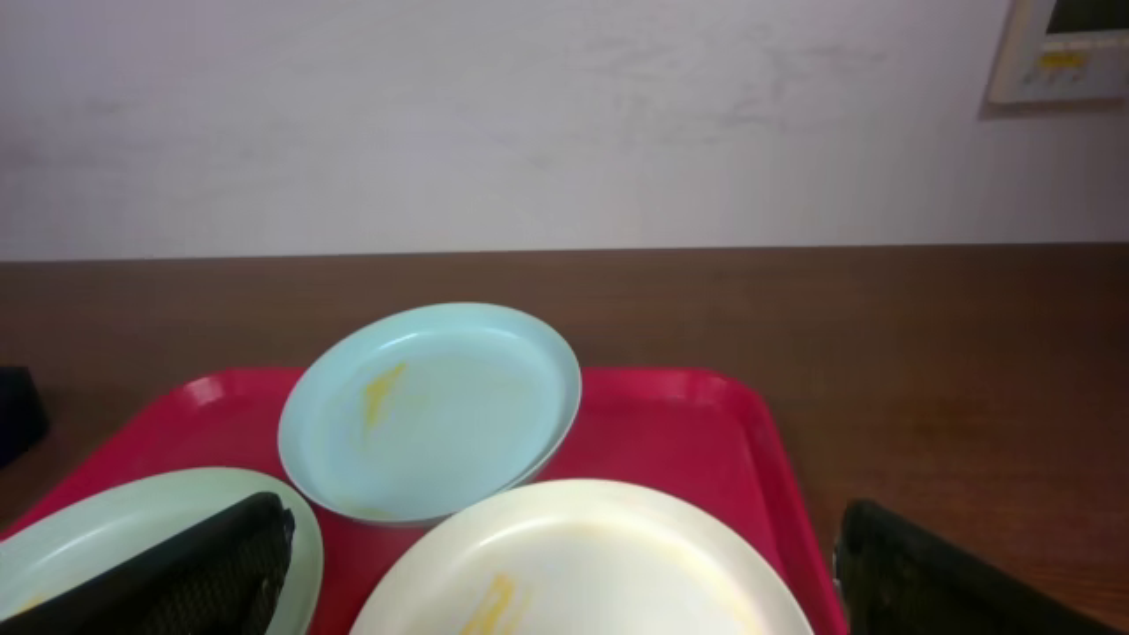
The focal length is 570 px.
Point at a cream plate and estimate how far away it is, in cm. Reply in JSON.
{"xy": [600, 565], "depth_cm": 27.2}
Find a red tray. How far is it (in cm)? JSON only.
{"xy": [706, 424], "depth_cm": 36.7}
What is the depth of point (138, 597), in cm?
6.3
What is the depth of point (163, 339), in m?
0.510
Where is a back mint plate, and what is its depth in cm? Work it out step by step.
Location: (433, 404)
Opposite edges: (290, 475), (568, 346)
Span in pixels = sqrt((568 - 290)^2 + (475 - 346)^2) = 306 px
True span: about 18.7 cm
Depth = focal length * true span / span in pixels = 570 * 18.7 / 306 = 34.8 cm
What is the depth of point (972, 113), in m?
0.533
